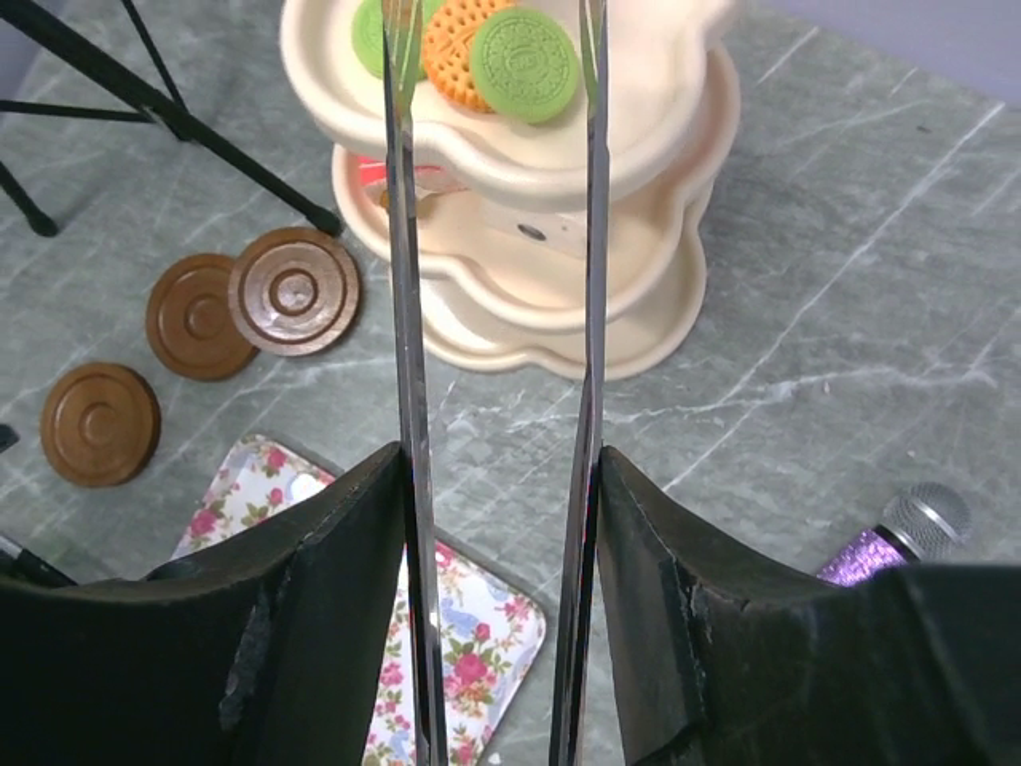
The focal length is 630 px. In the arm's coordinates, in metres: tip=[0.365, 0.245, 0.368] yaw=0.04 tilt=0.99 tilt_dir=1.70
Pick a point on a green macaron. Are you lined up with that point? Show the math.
Green macaron: pixel (522, 59)
Where the gripper would land if lowered vertically: (582, 452)
Gap right in the picture: about -0.007 m
Gap up in the picture: about 0.154 m
Picture right, in the arm's axes = (cos(yaw), sin(yaw)) = (cos(0.04), sin(0.04)) = (0.999, 0.040)
Picture up, in the arm's axes = (-sin(yaw), cos(yaw)) = (-0.040, 0.999)
Move = gap right * picture right + gap up * picture up = -0.007 * (0.999, 0.040) + 0.154 * (-0.040, 0.999) = (-0.013, 0.154) m
Goal = tip + move = (0.365, 0.245) + (-0.013, 0.154) = (0.352, 0.399) m
Distance to move = sqrt((-0.013)^2 + 0.154^2) = 0.155 m
Lined up (within 0.02 m)? 0.155 >= 0.02, so no
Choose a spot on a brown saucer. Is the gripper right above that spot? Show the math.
Brown saucer: pixel (295, 286)
Where the gripper would land if lowered vertically: (582, 452)
Gap right in the picture: about -0.236 m
Gap up in the picture: about 0.139 m
Picture right, in the arm's axes = (cos(yaw), sin(yaw)) = (cos(0.04), sin(0.04)) = (0.999, 0.040)
Picture up, in the arm's axes = (-sin(yaw), cos(yaw)) = (-0.040, 0.999)
Move = gap right * picture right + gap up * picture up = -0.236 * (0.999, 0.040) + 0.139 * (-0.040, 0.999) = (-0.241, 0.129) m
Goal = tip + move = (0.365, 0.245) + (-0.241, 0.129) = (0.124, 0.374) m
Distance to move = sqrt((-0.241)^2 + 0.129^2) = 0.273 m
Lined up (within 0.02 m)? 0.273 >= 0.02, so no
